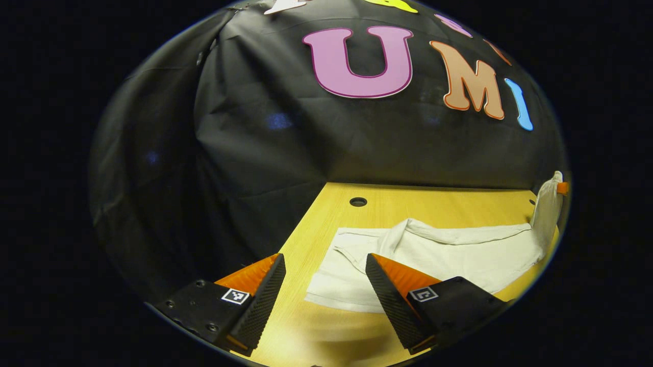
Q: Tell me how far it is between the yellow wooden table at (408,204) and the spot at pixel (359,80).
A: 0.426 meters
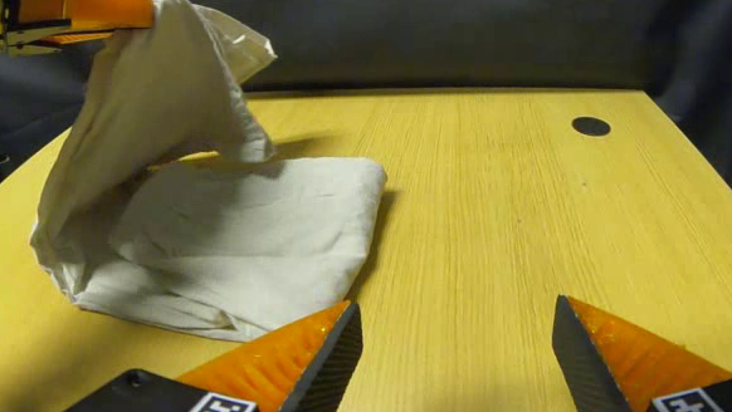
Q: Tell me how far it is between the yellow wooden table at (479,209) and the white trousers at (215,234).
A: 0.267 meters
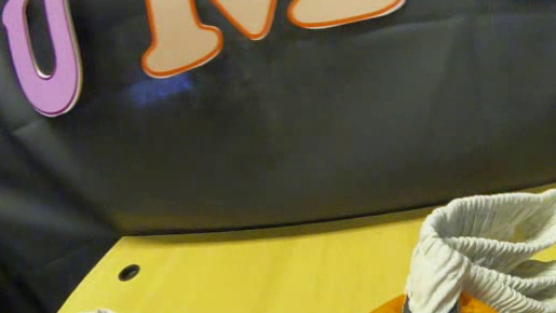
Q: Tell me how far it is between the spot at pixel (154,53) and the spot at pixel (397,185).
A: 0.368 meters
